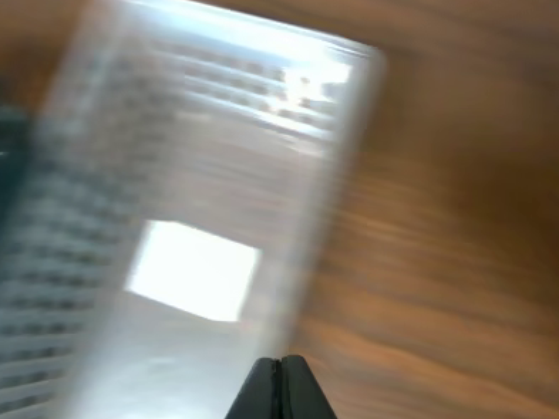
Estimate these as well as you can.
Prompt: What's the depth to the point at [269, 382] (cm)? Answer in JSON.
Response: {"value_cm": 7.8}

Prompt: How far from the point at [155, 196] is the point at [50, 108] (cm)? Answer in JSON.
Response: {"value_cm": 10.1}

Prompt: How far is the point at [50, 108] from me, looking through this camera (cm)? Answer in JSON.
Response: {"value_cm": 31.0}

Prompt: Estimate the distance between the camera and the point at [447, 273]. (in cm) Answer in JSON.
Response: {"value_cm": 25.9}

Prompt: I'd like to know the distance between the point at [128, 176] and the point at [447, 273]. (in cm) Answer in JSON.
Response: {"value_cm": 20.1}

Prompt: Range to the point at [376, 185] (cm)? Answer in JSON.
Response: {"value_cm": 27.4}

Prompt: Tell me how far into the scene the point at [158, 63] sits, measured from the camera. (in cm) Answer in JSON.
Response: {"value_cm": 30.8}

